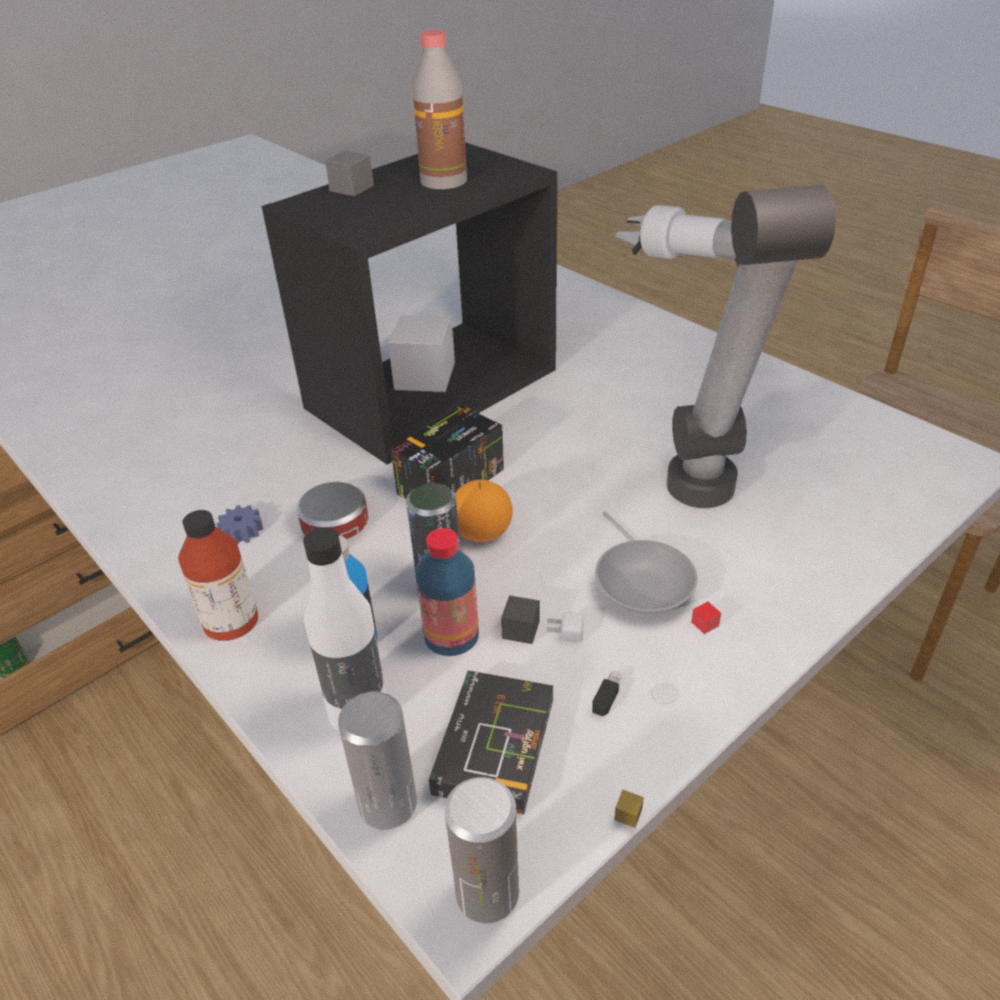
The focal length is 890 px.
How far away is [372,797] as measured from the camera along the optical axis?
75.5cm

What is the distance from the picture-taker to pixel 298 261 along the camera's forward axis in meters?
1.12

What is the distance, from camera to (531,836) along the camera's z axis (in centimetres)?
78.2

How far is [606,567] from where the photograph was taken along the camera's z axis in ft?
3.33

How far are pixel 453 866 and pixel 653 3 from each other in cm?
442.8

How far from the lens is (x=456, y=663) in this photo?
3.067 ft

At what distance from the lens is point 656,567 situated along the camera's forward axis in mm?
1026

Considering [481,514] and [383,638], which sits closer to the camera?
[383,638]

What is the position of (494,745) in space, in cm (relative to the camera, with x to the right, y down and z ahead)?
(-0.5, 22.7, 82.4)

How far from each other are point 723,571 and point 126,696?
152.6 cm

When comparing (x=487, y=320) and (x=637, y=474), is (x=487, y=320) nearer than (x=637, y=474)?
No

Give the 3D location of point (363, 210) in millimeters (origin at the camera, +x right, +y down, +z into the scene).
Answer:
(-169, -358, 1101)

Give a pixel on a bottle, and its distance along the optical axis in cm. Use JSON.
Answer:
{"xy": [216, 579], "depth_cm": 91.3}

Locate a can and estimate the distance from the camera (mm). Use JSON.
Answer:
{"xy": [483, 849], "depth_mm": 646}

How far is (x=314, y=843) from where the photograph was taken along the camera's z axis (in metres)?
1.73

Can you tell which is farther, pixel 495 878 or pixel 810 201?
pixel 810 201

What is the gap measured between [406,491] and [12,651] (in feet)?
4.45

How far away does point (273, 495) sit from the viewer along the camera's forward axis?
3.813 feet

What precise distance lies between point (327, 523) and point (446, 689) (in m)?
0.27
